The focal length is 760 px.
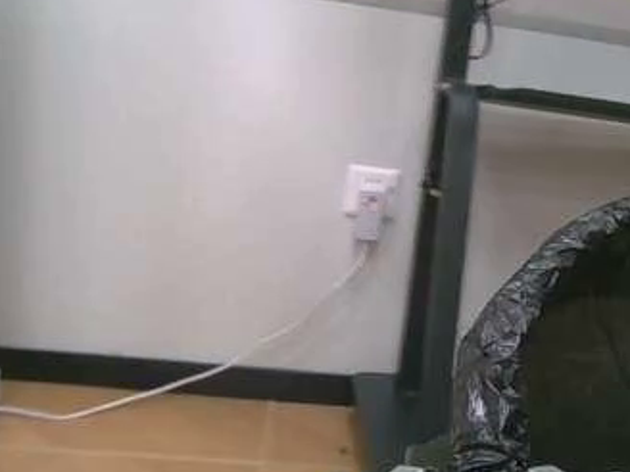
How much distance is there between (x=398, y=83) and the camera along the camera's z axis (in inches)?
49.54

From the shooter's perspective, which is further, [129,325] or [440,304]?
[129,325]

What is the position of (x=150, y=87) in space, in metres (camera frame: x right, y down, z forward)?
(-0.255, -0.235, 1.267)

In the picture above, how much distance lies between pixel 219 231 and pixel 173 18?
0.344 meters

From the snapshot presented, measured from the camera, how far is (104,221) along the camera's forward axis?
4.296 ft

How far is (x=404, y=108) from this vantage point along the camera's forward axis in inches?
49.82

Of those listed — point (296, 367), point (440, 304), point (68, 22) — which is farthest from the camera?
point (296, 367)

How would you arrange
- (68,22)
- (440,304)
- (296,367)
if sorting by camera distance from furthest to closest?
1. (296,367)
2. (68,22)
3. (440,304)

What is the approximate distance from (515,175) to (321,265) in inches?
14.58

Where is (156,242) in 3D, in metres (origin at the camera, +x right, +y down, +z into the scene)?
(-0.260, 0.014, 1.315)

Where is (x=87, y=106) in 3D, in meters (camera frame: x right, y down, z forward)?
(-0.355, -0.203, 1.274)

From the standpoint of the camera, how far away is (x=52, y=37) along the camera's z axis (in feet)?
4.116

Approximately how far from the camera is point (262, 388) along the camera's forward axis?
4.439 ft

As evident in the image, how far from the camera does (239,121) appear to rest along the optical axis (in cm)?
127.4

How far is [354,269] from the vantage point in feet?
4.322

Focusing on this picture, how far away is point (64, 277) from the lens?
132.9 centimetres

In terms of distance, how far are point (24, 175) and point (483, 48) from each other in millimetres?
773

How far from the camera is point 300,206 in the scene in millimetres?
1299

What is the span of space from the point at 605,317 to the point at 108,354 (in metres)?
1.202

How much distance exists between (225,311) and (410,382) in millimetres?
347

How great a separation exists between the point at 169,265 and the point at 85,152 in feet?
0.736

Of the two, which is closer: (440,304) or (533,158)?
(440,304)
